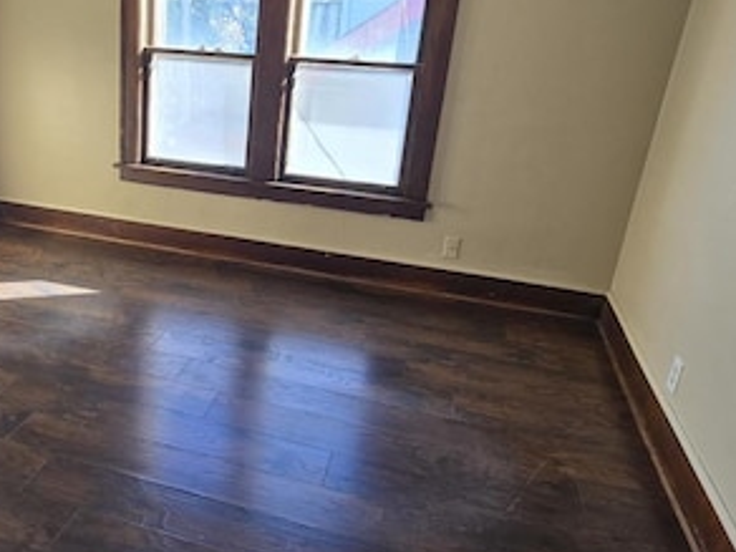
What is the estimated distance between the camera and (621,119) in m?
3.50

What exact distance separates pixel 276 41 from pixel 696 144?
1.95 metres

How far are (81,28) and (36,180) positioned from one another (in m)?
1.03

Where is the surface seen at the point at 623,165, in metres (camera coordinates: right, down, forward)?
(1.15, -0.54, 3.58)

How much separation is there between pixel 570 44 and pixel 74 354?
8.85 ft

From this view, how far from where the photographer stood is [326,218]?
12.6ft

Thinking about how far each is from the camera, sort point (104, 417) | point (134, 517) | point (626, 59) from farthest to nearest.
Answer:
point (626, 59)
point (104, 417)
point (134, 517)

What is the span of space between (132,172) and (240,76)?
88cm

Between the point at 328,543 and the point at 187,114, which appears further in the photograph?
the point at 187,114

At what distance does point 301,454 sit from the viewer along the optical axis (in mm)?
2394

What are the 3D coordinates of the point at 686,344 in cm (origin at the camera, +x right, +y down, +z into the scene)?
(106, 23, 271)

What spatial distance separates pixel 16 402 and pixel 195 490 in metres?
0.84

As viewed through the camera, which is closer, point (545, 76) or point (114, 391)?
point (114, 391)

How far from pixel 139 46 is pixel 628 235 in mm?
2748

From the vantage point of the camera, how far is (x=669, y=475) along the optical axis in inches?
104

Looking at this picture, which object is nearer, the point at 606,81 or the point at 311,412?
the point at 311,412

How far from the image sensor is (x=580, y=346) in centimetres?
356

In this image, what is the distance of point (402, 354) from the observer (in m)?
3.21

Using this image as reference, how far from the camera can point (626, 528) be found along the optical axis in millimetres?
2370

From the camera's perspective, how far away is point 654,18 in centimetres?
334

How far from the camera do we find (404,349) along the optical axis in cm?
326

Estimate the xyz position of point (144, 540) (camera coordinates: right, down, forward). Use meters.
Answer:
(-0.66, 0.78, 1.86)

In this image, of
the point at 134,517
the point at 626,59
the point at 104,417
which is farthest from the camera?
the point at 626,59
